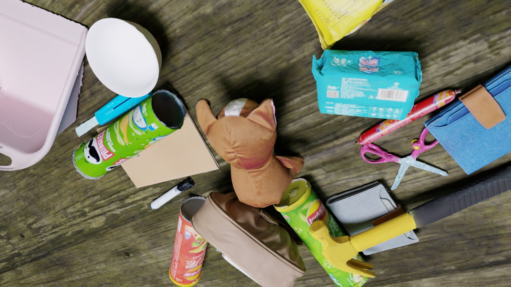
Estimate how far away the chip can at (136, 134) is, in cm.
63.5
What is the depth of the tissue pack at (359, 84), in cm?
47.0
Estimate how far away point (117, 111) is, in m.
0.656
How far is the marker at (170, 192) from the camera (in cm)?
73.6
